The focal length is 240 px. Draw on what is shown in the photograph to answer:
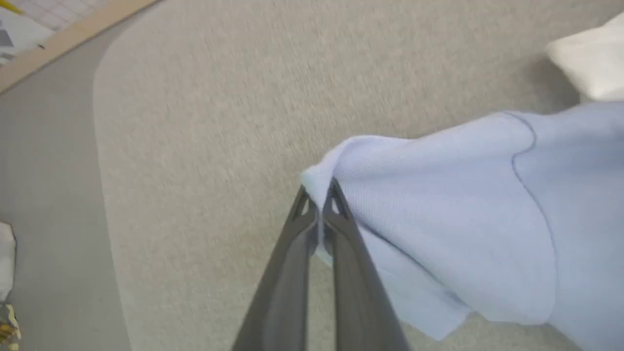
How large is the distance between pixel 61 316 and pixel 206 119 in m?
1.086

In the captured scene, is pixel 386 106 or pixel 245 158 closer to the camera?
pixel 386 106

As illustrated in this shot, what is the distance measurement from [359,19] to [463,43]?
7.6cm

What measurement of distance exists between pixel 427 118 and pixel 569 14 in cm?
11.6

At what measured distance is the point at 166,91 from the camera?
224 mm

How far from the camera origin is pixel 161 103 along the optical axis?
226mm

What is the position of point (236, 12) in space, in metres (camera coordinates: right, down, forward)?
(-0.066, -0.139, 0.212)

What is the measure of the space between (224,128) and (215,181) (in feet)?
0.148

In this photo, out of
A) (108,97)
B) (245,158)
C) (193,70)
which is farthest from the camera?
(108,97)

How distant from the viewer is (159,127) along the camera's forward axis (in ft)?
0.738

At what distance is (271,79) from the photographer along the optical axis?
19.2 cm

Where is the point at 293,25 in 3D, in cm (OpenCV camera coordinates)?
(-1.4, -11.6, 19.3)

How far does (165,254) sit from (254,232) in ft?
0.316

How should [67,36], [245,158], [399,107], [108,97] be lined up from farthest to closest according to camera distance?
[67,36] → [108,97] → [245,158] → [399,107]

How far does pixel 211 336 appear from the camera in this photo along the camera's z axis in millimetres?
195

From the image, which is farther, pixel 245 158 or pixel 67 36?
pixel 67 36

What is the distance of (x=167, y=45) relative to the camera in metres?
0.232

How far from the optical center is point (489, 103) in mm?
151

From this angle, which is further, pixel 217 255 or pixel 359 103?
pixel 217 255

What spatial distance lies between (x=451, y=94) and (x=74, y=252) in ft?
3.636

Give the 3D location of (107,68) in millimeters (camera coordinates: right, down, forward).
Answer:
(-230, -112, 263)

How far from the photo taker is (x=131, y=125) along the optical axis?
0.785 ft

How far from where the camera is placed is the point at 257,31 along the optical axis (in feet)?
0.661
